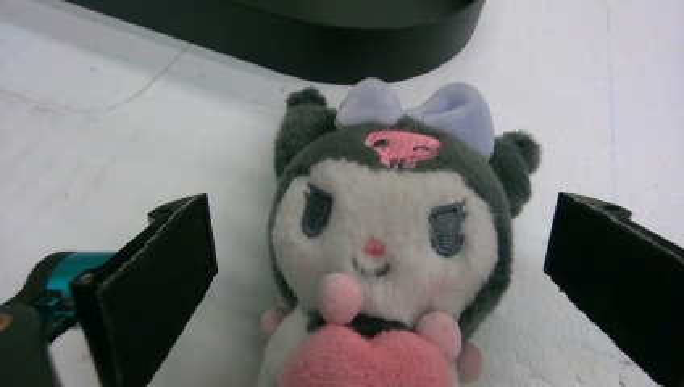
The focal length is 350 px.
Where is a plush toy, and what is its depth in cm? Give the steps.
Pixel: (405, 189)
Edge pixels: (269, 228), (510, 247)
Size in pixels = sqrt((510 - 269)^2 + (247 - 228)^2) = 242 px
True size ≈ 5.5 cm
Depth = focal length * true size / size in pixels = 350 * 5.5 / 242 = 8.0 cm
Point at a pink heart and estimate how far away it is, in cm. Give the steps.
Pixel: (337, 358)
Edge pixels: (292, 355), (442, 355)
Size in pixels = 442 - 292 = 150 px
True size ≈ 2.7 cm
Depth = focal length * true size / size in pixels = 350 * 2.7 / 150 = 6.3 cm
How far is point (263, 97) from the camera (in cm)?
15.6
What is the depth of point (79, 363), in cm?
8.6
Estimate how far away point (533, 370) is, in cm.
10.8
